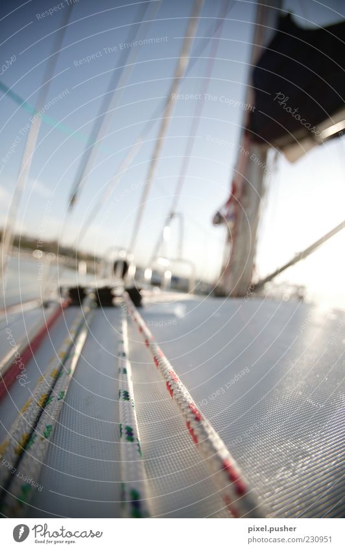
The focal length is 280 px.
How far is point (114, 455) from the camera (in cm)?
43.1
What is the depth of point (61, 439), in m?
0.455
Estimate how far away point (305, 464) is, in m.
0.427
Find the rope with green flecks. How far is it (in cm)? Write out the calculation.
Location: (129, 438)
Edges: (121, 304), (135, 515)
Span in the image = √((135 − 121)² + (515 − 304)²) = 211 px
Actual span ≈ 30.0 cm
Depth = focal length × actual span / span in the image = 280 × 30.0 / 211 = 39.8 cm
